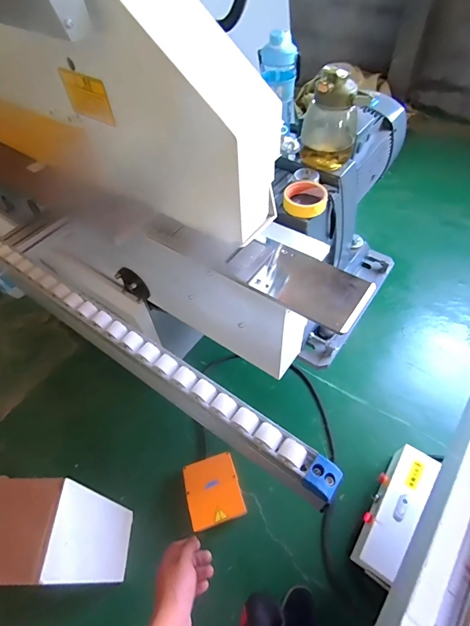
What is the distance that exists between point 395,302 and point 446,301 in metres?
0.341

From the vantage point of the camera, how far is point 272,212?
0.695 m

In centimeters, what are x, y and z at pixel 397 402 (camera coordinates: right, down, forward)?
(69.8, 38.3, 155.3)

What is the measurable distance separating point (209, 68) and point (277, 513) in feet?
4.366

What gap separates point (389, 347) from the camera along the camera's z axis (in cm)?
167.8

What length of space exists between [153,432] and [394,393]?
1028 mm

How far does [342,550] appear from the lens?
1.241 meters

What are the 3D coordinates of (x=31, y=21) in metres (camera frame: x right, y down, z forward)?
(-0.267, -0.383, 0.475)

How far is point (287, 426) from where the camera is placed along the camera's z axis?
4.797 ft

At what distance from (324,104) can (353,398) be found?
3.881 feet

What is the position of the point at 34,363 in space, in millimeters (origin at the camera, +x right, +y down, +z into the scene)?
(-905, 228, 1631)

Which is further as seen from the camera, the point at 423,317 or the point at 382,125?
the point at 423,317

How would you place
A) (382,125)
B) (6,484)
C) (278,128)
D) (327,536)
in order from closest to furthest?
(278,128), (6,484), (382,125), (327,536)

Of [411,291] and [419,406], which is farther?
[411,291]

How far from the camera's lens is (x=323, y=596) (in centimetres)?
115.2

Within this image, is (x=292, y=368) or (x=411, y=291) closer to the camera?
(x=292, y=368)

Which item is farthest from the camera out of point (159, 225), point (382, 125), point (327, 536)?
point (327, 536)

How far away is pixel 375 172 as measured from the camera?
42.08 inches

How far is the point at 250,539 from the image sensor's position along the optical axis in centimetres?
125.7

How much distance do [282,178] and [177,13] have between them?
448 mm

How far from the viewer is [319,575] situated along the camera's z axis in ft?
3.915

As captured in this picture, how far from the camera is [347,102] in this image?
2.412 feet

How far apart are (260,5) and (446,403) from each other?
5.275ft
